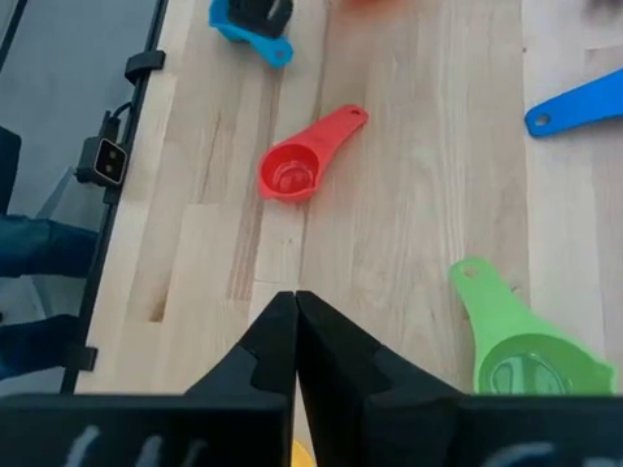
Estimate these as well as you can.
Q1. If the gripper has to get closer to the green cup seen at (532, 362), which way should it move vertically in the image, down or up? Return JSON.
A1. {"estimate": "down"}

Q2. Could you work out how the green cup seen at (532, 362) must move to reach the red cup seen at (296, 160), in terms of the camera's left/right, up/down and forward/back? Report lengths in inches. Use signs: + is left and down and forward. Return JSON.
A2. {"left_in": 6.2, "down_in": -6.5, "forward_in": 4.7}

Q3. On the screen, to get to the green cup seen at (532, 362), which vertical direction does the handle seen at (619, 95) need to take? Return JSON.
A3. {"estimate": "down"}

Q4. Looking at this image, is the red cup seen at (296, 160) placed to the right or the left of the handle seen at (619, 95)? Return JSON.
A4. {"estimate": "left"}

